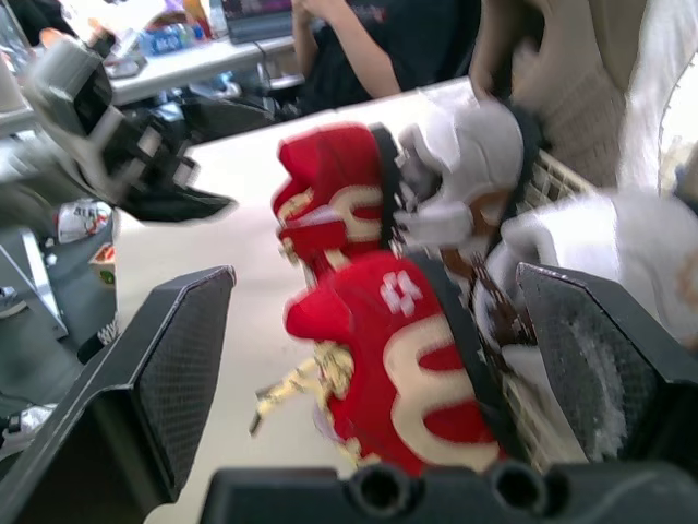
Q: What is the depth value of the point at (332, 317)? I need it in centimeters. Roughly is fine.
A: 16 centimeters
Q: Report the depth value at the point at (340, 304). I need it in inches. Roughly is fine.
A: 7 inches
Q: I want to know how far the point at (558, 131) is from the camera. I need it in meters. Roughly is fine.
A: 0.22 meters
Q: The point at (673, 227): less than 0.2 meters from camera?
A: yes
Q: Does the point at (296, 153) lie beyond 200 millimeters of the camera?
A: yes
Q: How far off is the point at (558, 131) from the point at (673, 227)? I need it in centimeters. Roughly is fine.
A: 11 centimeters
